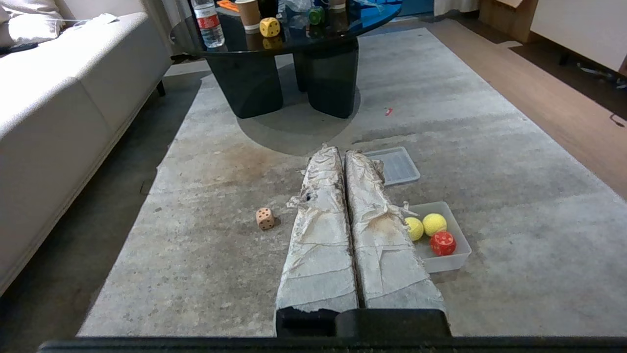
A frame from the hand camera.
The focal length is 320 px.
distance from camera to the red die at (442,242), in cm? 81.3 cm
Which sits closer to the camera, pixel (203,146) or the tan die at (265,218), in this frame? the tan die at (265,218)
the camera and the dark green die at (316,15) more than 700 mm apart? yes
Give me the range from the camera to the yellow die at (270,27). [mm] 1025 mm
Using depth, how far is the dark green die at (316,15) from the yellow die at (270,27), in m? 0.169 m
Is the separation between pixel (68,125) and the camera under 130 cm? yes
